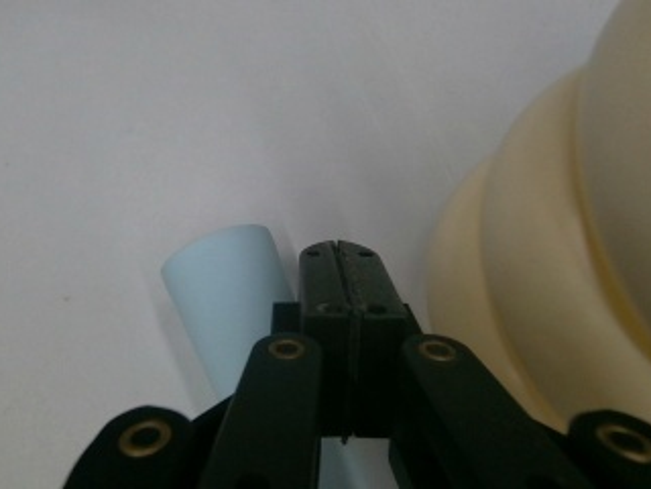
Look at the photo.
Given 6 cm, is the cream ringed holder at pixel (593, 253) nearer the camera than that? Write 1 for yes and 0 for no.
0
how far between the cream ringed holder at pixel (593, 253) and the pale blue cylinder at pixel (230, 296)
About 7.2 cm.
Report the depth value at the point at (263, 269).
About 10.9 cm.
closer to camera: the pale blue cylinder at pixel (230, 296) or the point at (574, 231)?
The point at (574, 231).
What distance is there between the point at (37, 308) and the point at (29, 45)?
About 9.9 cm.
